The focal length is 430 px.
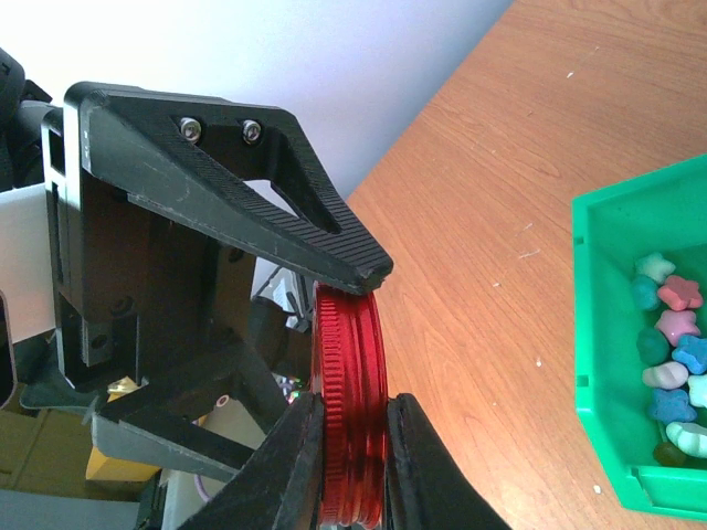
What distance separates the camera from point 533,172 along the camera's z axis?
17.14 inches

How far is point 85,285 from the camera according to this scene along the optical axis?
125 mm

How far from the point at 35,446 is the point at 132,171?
10.464ft

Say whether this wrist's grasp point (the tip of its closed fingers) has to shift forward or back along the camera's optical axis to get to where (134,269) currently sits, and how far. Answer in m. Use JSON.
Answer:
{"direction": "forward", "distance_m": 0.039}

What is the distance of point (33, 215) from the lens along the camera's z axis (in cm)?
13.0

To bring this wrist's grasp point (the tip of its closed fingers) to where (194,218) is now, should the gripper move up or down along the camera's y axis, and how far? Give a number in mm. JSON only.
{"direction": "up", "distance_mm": 45}

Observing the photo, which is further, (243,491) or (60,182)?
(60,182)

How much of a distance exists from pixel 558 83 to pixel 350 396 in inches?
19.32

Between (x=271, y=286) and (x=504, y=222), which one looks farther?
(x=271, y=286)

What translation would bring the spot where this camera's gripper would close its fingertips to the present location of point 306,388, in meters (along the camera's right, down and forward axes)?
(-0.063, 0.127, 0.467)

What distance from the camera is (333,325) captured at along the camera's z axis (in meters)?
0.095

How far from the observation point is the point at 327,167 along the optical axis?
2.490 feet

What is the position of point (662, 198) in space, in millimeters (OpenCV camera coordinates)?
(184, -39, 256)

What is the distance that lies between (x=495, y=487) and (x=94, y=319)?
1.006 ft

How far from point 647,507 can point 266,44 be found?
0.670 meters

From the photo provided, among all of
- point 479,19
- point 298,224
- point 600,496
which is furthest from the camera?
point 479,19

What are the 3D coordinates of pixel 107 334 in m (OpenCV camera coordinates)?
(-0.087, 0.025, 0.151)

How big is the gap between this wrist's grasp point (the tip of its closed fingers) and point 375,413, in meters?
0.010

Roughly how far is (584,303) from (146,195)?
0.782ft

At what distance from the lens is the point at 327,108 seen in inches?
27.62

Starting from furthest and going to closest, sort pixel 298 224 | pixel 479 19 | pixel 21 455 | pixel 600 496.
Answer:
1. pixel 21 455
2. pixel 479 19
3. pixel 600 496
4. pixel 298 224

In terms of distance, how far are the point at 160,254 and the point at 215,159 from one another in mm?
39

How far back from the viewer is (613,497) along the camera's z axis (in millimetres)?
263

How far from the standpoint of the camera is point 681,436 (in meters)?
0.234

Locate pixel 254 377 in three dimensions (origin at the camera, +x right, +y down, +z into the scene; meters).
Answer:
(-0.039, 0.045, 0.170)

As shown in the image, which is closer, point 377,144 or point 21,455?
point 377,144

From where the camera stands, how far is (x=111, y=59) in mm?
600
